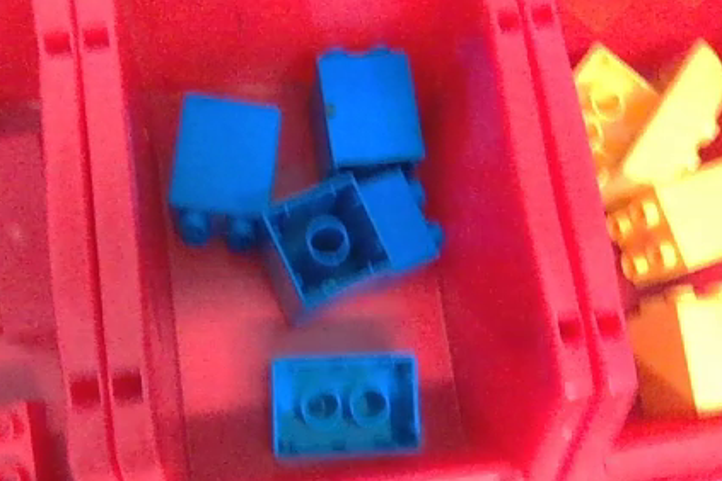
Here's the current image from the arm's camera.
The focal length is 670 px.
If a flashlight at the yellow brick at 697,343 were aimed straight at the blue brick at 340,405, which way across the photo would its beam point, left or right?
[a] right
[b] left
[b]
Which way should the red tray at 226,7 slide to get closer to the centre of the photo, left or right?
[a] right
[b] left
[a]
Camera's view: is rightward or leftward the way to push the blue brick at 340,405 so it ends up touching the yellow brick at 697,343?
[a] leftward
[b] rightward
[b]
